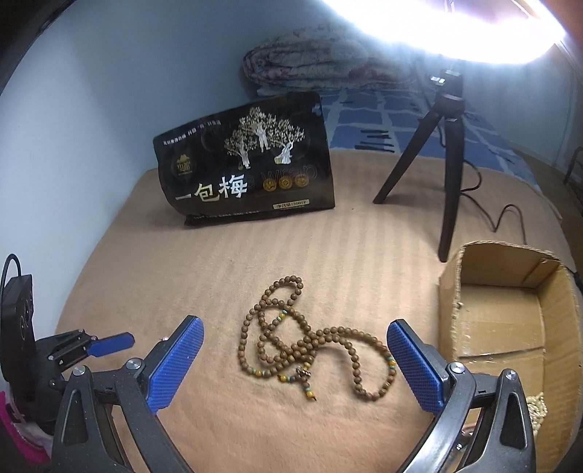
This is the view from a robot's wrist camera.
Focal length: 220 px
Give me the range from the camera to the spot at 314,140. That's 23.1 cm.
The spot at 238,178 to the spot at 314,140, how far? Just about 10.5 cm.
Camera-to-spot at 238,178 range? Looks like 26.6 cm.
Farther one, the tan blanket at 218,262 or the spot at 345,402? The more distant is the tan blanket at 218,262.
